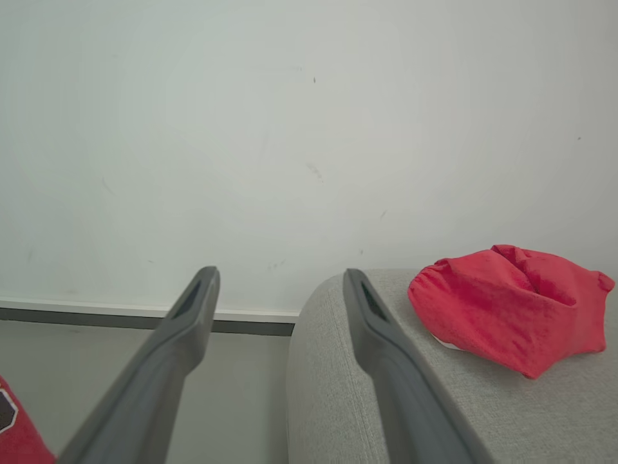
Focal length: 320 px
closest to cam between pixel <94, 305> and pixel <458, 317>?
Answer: pixel <458, 317>
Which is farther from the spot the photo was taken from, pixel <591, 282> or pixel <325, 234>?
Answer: pixel <325, 234>
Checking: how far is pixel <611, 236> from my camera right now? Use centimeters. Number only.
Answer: 75.9
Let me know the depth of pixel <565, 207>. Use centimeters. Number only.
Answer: 71.9
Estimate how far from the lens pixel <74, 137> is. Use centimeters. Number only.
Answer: 57.5
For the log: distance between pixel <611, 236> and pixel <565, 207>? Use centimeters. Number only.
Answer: 16.6
